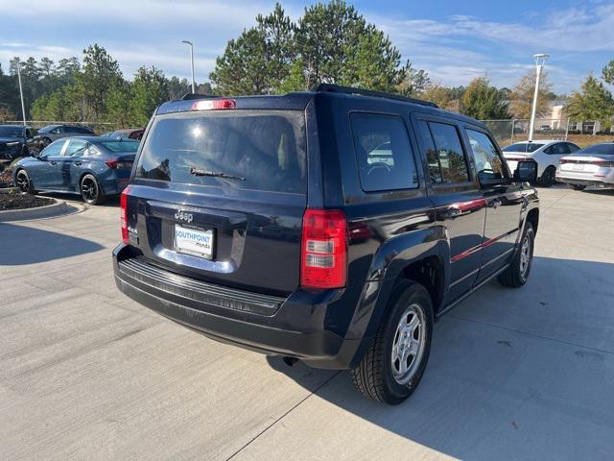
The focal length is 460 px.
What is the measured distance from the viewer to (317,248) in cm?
237

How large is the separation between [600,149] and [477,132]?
42.4ft

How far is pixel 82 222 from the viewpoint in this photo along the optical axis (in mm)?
8375

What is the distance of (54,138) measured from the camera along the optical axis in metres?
27.0

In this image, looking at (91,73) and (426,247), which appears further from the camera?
(91,73)

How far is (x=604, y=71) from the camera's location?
43281mm

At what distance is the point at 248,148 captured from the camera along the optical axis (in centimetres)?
266

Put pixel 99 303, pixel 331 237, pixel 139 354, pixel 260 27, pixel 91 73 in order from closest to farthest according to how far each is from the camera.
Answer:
pixel 331 237
pixel 139 354
pixel 99 303
pixel 260 27
pixel 91 73

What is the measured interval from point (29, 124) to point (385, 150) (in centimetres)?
5782

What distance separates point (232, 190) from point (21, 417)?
6.05ft

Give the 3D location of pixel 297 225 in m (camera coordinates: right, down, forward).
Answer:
(-0.05, -0.03, 2.39)

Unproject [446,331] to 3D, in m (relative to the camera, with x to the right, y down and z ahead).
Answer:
(1.24, 0.90, 4.11)

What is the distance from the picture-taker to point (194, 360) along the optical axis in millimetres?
3465

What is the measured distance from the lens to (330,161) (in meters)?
2.41

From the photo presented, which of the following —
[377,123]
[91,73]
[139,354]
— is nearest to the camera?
[377,123]

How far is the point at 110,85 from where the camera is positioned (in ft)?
151

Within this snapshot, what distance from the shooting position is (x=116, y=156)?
9938mm

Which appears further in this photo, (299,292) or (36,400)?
(36,400)

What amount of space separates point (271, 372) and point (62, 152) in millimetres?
9605

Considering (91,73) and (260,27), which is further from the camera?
(91,73)

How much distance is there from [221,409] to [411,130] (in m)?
2.21

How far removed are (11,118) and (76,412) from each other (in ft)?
217

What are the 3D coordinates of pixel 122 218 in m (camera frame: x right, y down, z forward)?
(-1.37, -0.09, 3.43)
